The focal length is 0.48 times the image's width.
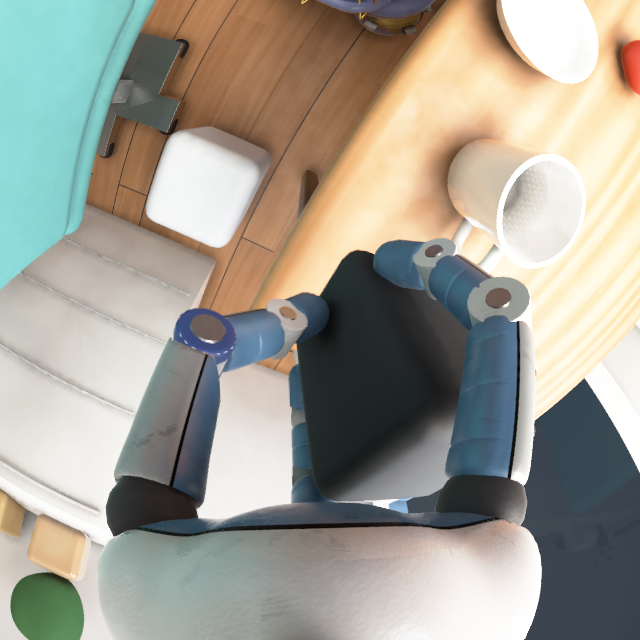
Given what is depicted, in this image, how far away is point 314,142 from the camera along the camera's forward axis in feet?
2.79

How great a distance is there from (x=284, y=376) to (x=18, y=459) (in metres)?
1.20

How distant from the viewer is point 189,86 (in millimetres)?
701

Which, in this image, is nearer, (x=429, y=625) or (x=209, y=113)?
(x=429, y=625)

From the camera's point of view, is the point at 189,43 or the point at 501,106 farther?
the point at 189,43

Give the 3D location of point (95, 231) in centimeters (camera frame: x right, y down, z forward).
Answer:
(-77.0, -30.3, 82.4)

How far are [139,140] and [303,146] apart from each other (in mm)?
567

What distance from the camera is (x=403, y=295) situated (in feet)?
0.37

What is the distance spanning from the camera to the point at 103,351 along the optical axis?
1.901 ft

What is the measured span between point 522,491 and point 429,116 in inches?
10.05

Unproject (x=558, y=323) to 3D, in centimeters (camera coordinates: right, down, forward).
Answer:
(33.3, 0.5, 33.8)

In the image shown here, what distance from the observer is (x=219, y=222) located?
0.70m

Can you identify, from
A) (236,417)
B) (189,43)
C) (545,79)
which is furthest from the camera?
(236,417)

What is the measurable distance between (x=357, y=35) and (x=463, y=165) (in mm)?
848

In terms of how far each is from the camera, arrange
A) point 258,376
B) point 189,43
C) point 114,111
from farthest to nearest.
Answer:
point 258,376 > point 114,111 > point 189,43

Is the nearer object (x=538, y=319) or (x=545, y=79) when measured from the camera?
(x=545, y=79)

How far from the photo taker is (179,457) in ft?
0.17

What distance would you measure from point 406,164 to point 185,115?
901mm

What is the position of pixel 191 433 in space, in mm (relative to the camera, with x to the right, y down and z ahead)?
(-26, 23, 56)

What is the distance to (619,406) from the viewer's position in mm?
440

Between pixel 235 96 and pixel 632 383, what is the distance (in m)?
1.37

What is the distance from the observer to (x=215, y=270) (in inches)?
43.94

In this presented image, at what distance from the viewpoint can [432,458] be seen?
0.265ft
